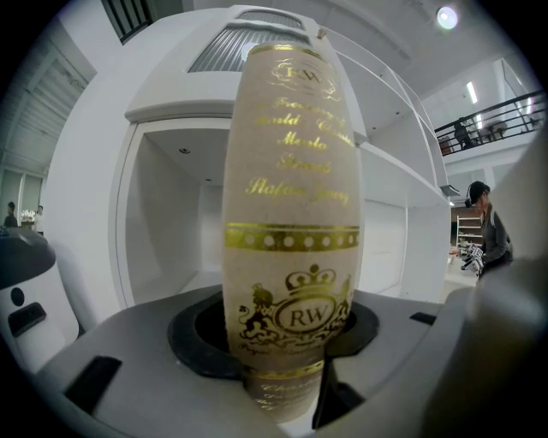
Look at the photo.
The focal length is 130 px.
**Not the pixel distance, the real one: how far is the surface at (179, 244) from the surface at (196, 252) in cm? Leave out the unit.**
9.8

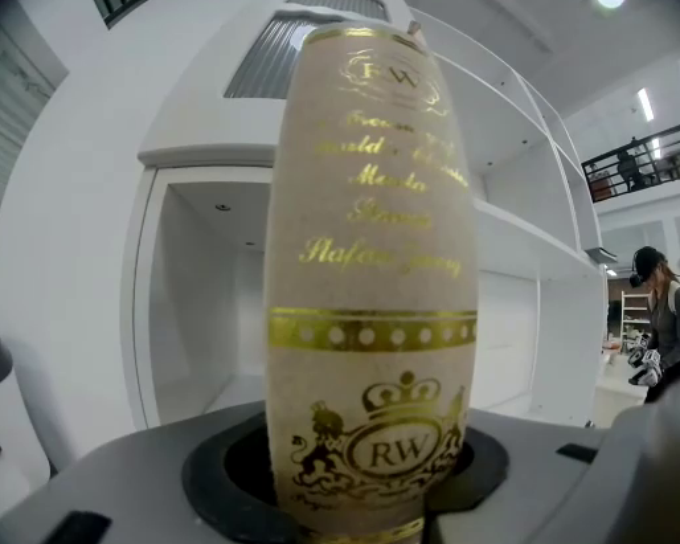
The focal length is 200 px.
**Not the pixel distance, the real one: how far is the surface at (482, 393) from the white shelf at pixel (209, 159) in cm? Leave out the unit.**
74.2

